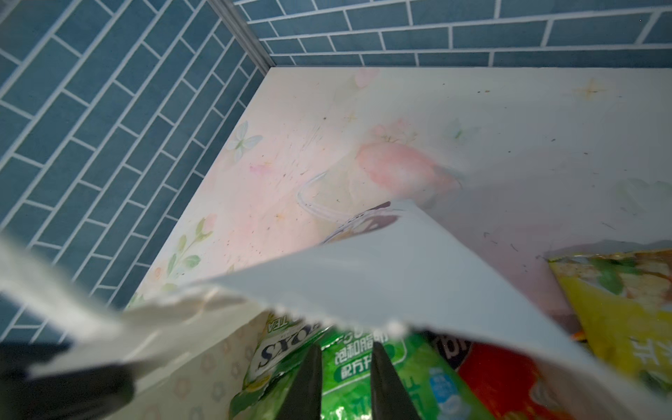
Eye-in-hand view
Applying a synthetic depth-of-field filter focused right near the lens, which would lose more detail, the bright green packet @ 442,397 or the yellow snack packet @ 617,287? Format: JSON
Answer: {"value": "the yellow snack packet"}
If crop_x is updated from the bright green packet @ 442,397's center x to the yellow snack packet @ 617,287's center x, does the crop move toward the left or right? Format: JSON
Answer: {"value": "right"}
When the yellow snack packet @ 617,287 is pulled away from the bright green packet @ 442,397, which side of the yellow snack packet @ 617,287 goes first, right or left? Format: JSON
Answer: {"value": "right"}
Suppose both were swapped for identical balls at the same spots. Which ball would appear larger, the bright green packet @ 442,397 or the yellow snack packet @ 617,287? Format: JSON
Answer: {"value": "the bright green packet"}
